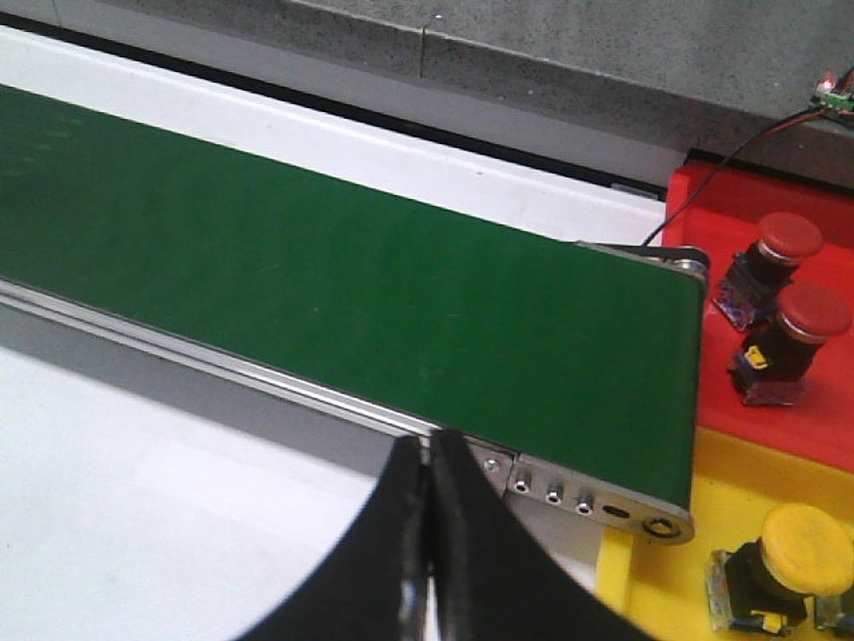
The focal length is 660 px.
> For alignment with the yellow tray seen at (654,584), is a rightward move of the end effector required?
yes
> Distance of the yellow button from the gripper fingertips? Use a full sentence.
Right now, the yellow button is 8.8 inches from the gripper tips.
> For the tool to point directly at the yellow tray, does it move up or down in the camera picture? Use a full sentence.
The gripper, to aim squarely at the yellow tray, must move in the image down.
> By how much should the gripper move forward to bring its tips level with the yellow tray? Use a full sentence.
Counting only the direction the gripper points, the yellow tray is ahead of the jaw tips by 6.4 inches.
